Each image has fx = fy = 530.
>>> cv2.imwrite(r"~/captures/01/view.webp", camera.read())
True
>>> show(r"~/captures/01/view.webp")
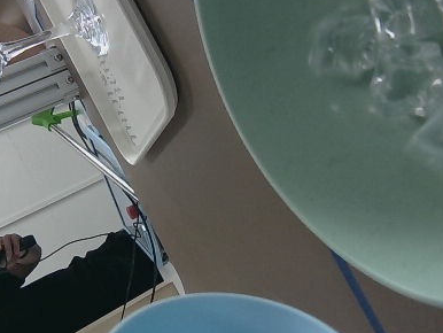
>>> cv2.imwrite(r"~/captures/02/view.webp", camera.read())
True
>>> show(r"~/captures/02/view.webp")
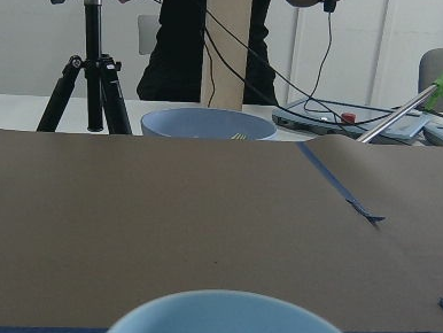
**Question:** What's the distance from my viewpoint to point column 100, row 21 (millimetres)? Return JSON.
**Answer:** {"result_mm": 688}

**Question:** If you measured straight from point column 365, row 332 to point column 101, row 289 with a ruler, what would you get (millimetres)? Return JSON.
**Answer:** {"result_mm": 162}

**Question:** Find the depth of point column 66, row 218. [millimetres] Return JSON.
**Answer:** {"result_mm": 427}

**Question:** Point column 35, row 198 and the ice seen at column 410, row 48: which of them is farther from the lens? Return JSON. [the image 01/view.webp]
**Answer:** {"result": "point column 35, row 198"}

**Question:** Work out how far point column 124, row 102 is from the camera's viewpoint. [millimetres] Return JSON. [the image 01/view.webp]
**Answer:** {"result_mm": 519}

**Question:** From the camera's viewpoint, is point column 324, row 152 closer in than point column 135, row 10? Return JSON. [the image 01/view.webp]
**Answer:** {"result": true}

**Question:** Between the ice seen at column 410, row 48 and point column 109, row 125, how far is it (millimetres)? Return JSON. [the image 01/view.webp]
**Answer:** {"result_mm": 436}

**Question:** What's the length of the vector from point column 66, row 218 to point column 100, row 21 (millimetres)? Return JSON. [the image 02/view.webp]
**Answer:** {"result_mm": 351}

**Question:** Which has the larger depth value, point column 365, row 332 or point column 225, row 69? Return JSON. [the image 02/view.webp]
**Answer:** {"result": "point column 225, row 69"}

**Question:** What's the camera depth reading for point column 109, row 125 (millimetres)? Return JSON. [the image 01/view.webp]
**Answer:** {"result_mm": 574}

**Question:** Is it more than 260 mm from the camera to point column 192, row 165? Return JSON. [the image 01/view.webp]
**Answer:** {"result": true}

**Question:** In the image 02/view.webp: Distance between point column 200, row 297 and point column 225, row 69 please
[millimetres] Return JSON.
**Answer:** {"result_mm": 1071}

